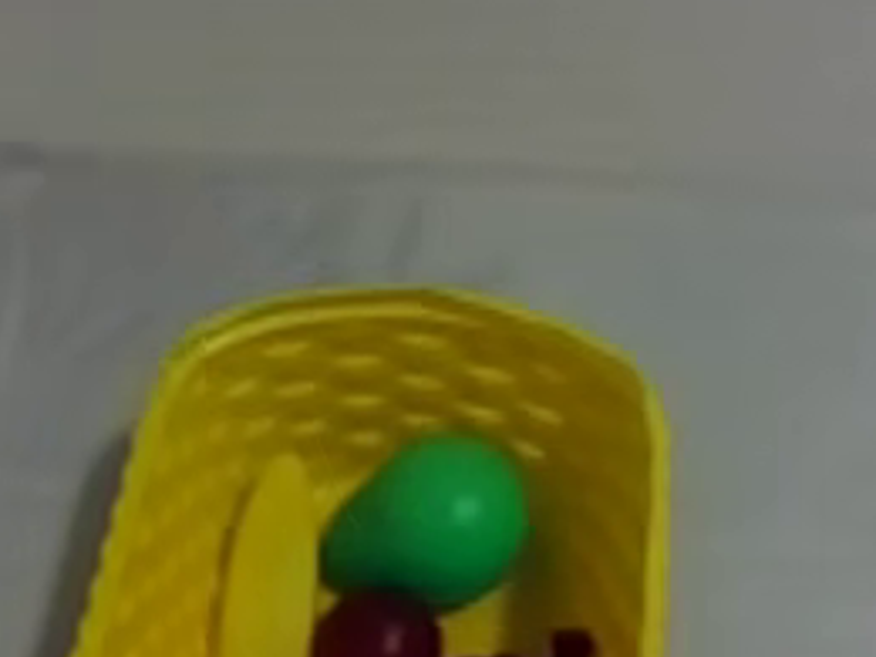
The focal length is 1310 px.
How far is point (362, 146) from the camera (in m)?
0.71
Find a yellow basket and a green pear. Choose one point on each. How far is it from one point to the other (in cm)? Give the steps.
Yellow basket: at (126, 648), depth ≈ 43.2 cm
Green pear: at (432, 517), depth ≈ 49.5 cm
Difference across the image ≈ 11.2 cm
Depth difference = 49.5 - 43.2 = 6.3 cm
Total distance = sqrt(difference across the image^2 + depth difference^2) = sqrt(11.2^2 + 6.3^2) = 12.9 cm
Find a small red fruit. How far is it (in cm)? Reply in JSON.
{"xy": [375, 648], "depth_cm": 48.3}
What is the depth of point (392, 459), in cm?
51.6
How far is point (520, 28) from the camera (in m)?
0.64
